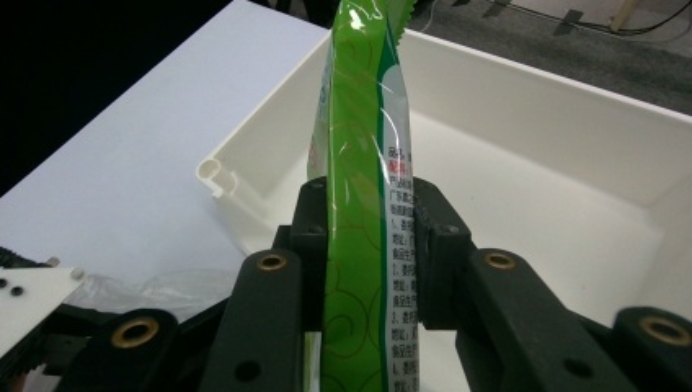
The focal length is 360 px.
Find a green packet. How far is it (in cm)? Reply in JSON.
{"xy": [361, 134], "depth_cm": 8.8}
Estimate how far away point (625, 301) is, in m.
0.230
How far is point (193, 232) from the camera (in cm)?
33.1
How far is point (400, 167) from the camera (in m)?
0.088
